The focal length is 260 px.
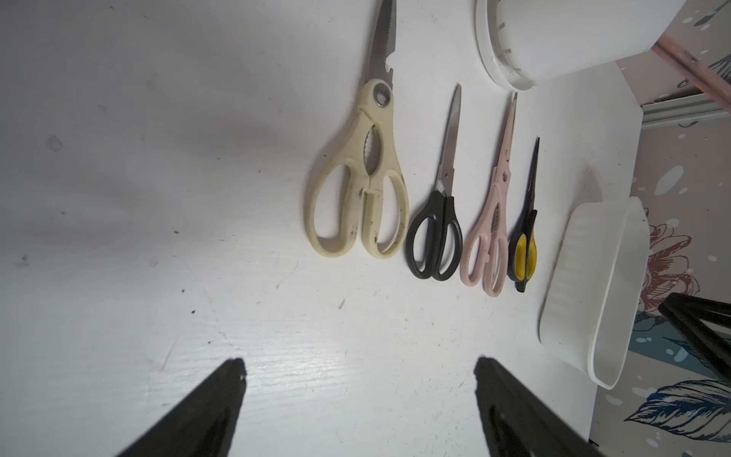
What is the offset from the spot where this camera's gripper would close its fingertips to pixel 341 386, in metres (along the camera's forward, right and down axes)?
(0.102, -0.016, 0.067)

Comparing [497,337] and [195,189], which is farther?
[497,337]

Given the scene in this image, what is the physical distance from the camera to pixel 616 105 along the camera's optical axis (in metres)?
0.473

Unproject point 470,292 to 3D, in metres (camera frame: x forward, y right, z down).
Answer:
(0.277, 0.117, 0.069)

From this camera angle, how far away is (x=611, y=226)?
0.349 meters

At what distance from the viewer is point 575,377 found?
18.58 inches

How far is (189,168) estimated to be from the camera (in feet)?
0.444

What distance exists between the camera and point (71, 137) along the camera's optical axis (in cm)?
11.2

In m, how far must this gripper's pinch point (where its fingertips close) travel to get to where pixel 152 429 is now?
0.061

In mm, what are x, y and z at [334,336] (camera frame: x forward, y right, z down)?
(191, -20, 79)

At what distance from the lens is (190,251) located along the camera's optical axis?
138mm

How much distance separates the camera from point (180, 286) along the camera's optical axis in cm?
13.7

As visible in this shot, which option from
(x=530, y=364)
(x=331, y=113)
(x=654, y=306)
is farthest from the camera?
(x=654, y=306)

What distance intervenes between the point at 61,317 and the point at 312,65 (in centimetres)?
17.7

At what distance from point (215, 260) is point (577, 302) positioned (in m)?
0.422

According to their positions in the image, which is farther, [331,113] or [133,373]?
[331,113]

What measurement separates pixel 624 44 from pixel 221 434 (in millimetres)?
319

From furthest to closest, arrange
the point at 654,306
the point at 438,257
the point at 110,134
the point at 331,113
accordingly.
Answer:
the point at 654,306, the point at 438,257, the point at 331,113, the point at 110,134

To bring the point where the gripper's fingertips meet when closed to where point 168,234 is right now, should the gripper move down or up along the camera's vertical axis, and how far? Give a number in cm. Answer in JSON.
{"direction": "up", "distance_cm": 4.5}

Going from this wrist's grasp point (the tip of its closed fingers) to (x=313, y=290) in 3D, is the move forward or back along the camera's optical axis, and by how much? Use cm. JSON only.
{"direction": "forward", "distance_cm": 8.3}

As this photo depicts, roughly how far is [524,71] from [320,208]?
0.233m

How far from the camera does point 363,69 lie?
0.609ft

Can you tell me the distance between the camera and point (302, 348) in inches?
6.99

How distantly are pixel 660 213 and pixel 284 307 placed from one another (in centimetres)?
83.0

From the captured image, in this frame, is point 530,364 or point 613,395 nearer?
point 530,364

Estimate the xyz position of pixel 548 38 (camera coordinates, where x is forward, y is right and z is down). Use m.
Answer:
(0.209, 0.152, -0.142)

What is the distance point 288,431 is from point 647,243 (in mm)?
582
